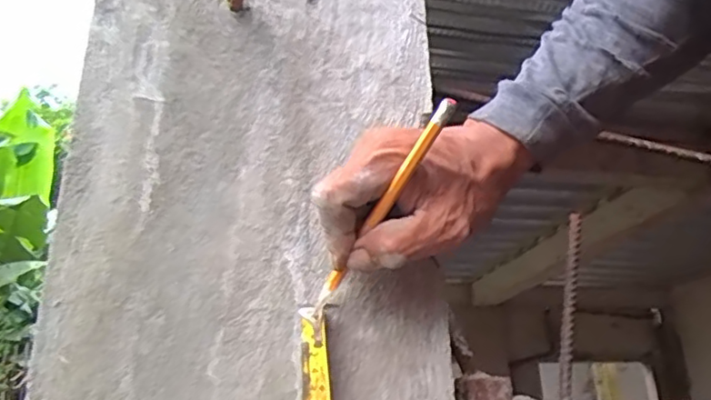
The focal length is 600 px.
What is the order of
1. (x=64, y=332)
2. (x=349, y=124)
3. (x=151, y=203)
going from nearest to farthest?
(x=64, y=332)
(x=151, y=203)
(x=349, y=124)

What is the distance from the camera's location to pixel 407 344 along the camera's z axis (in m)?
0.395

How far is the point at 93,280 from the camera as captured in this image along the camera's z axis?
0.373 metres

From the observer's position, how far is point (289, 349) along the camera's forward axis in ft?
1.243

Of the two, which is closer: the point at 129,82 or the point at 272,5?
the point at 129,82

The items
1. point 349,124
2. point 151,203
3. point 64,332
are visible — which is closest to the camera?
point 64,332

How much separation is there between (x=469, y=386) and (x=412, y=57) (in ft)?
0.847

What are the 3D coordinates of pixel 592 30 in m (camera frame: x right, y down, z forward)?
(0.157, -0.112, 0.397)

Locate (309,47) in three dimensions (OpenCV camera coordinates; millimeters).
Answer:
(-36, -119, 467)

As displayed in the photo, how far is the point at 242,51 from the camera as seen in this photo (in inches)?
17.95

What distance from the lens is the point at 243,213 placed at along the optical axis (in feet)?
1.335

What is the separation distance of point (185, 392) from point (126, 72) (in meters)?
0.228

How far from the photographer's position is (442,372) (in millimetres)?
393

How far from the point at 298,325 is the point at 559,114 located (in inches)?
8.40

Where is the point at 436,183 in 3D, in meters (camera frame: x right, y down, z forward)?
(0.047, -0.010, 0.350)

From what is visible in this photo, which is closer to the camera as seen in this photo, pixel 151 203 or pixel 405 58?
pixel 151 203

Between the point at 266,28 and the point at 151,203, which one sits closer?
the point at 151,203

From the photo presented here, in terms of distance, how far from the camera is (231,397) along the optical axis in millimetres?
362

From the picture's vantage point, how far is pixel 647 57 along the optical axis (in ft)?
1.276

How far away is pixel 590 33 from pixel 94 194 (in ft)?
1.127

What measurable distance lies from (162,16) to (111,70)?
0.058m

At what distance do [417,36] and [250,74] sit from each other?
0.140 meters

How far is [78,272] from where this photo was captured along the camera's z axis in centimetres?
37.3
